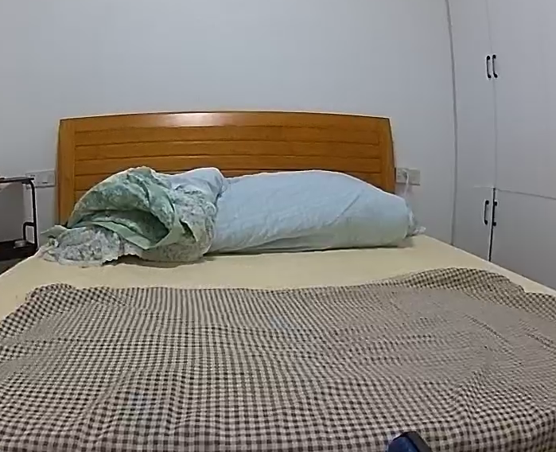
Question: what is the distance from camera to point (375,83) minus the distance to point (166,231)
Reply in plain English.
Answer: Looks like 1.08 m.

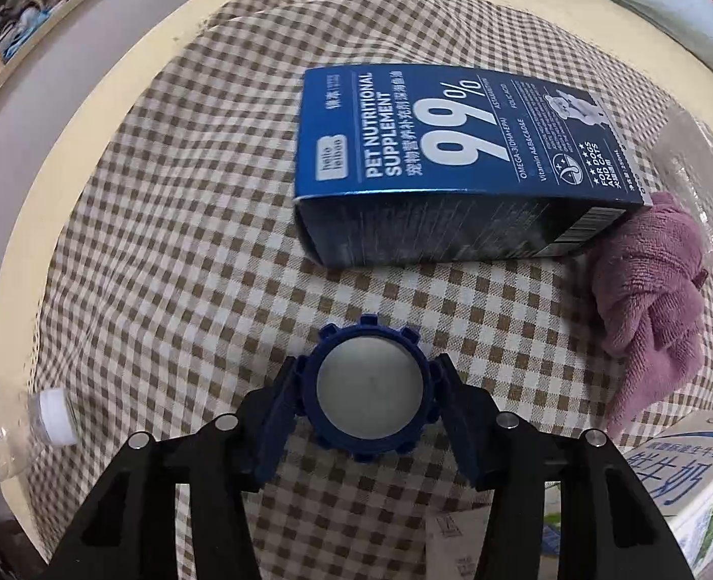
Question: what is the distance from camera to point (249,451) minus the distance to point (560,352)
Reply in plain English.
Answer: Looks like -0.06 m.

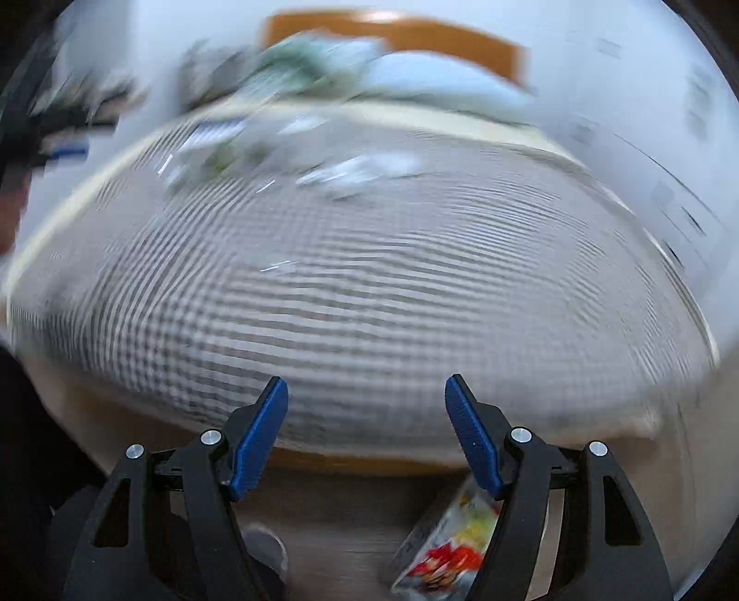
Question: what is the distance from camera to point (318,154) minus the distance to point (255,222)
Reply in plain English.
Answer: Looks like 0.08 m.

